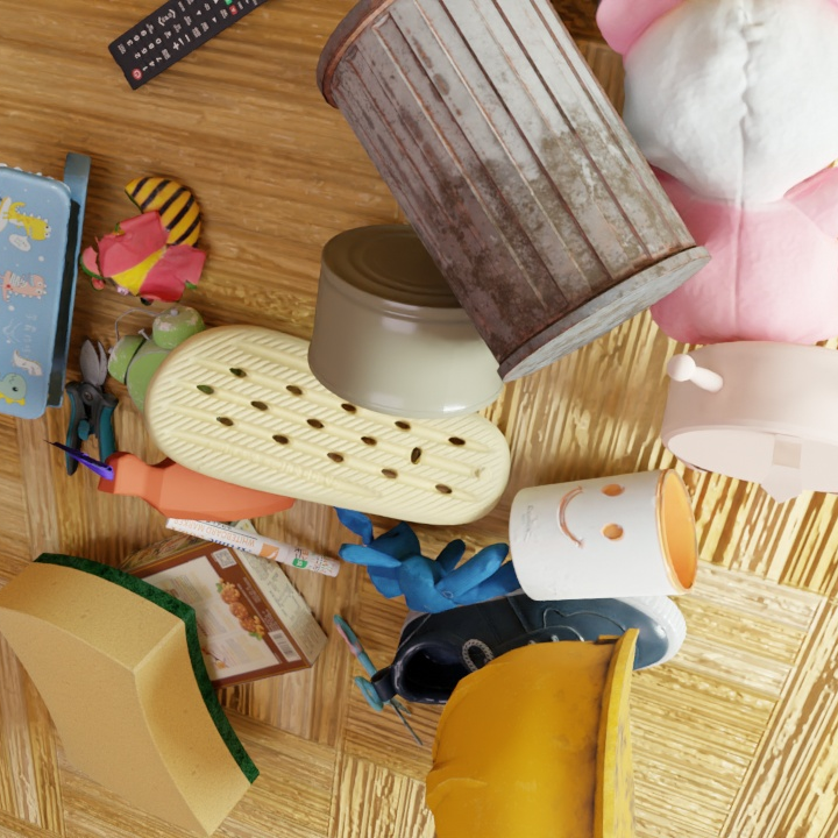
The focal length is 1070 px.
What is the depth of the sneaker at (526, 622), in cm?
80.0
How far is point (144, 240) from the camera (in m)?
0.748
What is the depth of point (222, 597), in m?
0.919
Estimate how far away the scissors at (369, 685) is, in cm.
88.3
